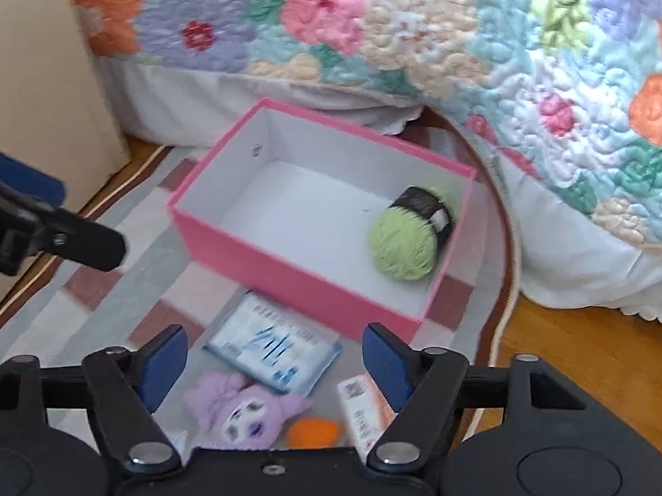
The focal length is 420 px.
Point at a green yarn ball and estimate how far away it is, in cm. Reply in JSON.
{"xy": [408, 239], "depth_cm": 42.7}
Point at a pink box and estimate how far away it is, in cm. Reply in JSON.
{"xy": [279, 262], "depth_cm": 38.3}
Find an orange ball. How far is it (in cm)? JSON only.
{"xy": [314, 431], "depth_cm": 36.0}
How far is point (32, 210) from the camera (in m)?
0.13
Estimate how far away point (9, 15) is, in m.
0.34
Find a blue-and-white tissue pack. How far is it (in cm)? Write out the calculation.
Pixel: (273, 343)
Opposite edges: (224, 317), (323, 372)
Size in pixels = sqrt((323 - 224)**2 + (372 - 317)**2) = 113 px
Physical size ~ 12.2 cm
Distance = focal length * physical size / size in pixels = 420 * 12.2 / 113 = 45.3 cm
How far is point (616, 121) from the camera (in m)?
0.24
